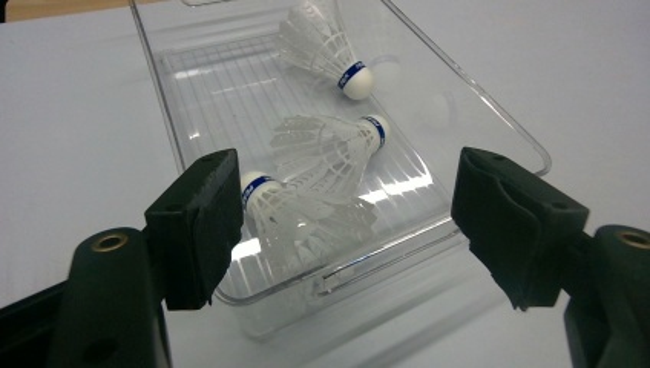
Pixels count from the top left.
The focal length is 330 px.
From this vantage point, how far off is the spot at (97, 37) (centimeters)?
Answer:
29.7 centimeters
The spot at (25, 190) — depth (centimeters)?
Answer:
20.6 centimeters
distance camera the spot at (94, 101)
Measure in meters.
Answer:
0.253 meters
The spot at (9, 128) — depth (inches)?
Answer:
9.2 inches
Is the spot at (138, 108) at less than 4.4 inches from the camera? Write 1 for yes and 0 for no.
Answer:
0
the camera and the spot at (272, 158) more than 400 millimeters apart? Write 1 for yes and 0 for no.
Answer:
0
